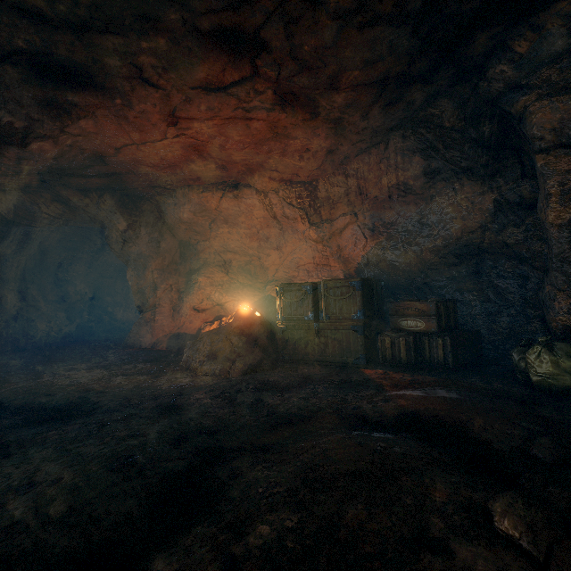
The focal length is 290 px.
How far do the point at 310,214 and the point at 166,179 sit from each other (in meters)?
4.37

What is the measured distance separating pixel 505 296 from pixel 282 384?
496 centimetres

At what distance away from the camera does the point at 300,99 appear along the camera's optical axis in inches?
195

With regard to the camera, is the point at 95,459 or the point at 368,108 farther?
the point at 368,108

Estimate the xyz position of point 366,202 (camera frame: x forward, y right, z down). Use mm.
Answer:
(8352, 2362, -2440)

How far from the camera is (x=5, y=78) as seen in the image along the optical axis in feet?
13.2

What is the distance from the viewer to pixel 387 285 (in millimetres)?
8391

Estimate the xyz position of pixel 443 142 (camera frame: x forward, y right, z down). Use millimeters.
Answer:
(5668, 3144, -2843)

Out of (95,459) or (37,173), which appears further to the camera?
(37,173)

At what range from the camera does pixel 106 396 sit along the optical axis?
16.3 feet

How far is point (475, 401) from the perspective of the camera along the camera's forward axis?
3.40 m

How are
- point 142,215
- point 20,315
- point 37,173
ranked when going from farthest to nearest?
point 20,315 > point 142,215 > point 37,173

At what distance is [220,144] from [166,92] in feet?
6.15

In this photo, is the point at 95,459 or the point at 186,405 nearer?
the point at 95,459

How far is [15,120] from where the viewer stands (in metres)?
4.50

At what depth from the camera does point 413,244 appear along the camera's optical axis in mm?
7227

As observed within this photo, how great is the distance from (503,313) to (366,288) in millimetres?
2829

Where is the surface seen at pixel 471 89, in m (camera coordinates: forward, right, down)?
(4.97, 3.24, -3.41)

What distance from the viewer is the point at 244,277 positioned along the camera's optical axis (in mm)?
10797

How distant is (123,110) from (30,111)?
135cm

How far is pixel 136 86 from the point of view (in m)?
4.40

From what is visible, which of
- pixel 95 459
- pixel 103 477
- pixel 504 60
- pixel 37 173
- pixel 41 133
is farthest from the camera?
pixel 37 173

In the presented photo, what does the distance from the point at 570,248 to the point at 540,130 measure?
5.85 ft
